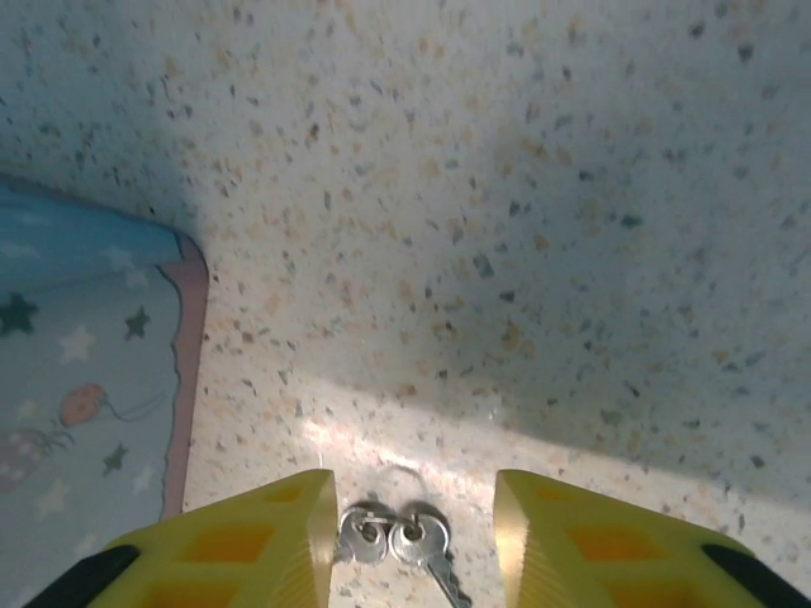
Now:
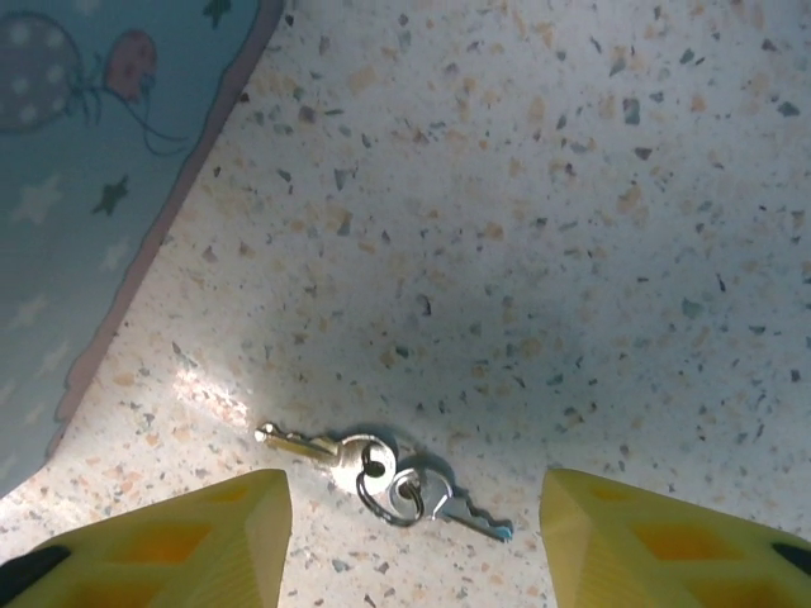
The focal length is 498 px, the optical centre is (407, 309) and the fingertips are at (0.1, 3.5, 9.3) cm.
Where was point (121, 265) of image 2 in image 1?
[154, 479]
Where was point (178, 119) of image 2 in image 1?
[144, 392]
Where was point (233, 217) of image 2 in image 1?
[226, 417]
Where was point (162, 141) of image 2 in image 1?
[139, 409]
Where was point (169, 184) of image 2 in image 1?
[169, 418]
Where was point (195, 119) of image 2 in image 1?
[164, 379]
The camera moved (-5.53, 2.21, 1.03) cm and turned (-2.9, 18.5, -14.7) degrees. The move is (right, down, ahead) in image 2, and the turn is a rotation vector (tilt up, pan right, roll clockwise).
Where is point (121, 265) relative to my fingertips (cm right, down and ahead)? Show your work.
Match in image 1: (154, 479)
Lens distortion: small
Corrected for the turn = (154, 479) rotated by (2.9, -18.5, 14.7) degrees = (-137, 383)
Shift in x = -137 - 121 = -258 px
Pixels from centre = -137 - 407 = -544 px
Depth = (focal length × move right - pixels from centre × move ahead) / shift = (498 × (-5.53) - (-544) × 1.03) / (-258) = (-2753.94 - (-560.32)) / (-258) = -2193.62 / (-258) = 8.5 cm
Right of the camera = (x - centre x) × depth / focal length = (121 - 407) × 8.5 / 498 = -4.9 cm
Down from the camera = (y - centre y) × depth / focal length = (265 - 309) × 8.5 / 498 = -0.8 cm
Offset = (right, down, depth) - fingertips = (-4.9, -0.8, 8.5) - (0.1, 3.5, 9.3) = (-5.0, -4.3, -0.8) cm
Would closing now pinch that exact spot? no
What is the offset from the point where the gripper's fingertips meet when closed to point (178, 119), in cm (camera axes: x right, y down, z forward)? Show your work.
Match in image 1: (144, 392)
Lens distortion: small
Corrected for the turn = (144, 392) rotated by (2.9, -18.5, 14.7) degrees = (-126, 273)
Shift in x = -126 - 178 = -304 px
Pixels from centre = -126 - 407 = -533 px
Depth = (focal length × move right - pixels from centre × move ahead) / shift = (498 × (-5.53) - (-533) × 1.03) / (-304) = (-2753.94 - (-548.99)) / (-304) = -2204.95 / (-304) = 7.3 cm
Right of the camera = (x - centre x) × depth / focal length = (178 - 407) × 7.3 / 498 = -3.4 cm
Down from the camera = (y - centre y) × depth / focal length = (119 - 309) × 7.3 / 498 = -2.8 cm
Offset = (right, down, depth) - fingertips = (-3.4, -2.8, 7.3) - (0.1, 3.5, 9.3) = (-3.5, -6.3, -2.0) cm
Would closing now pinch that exact spot? no
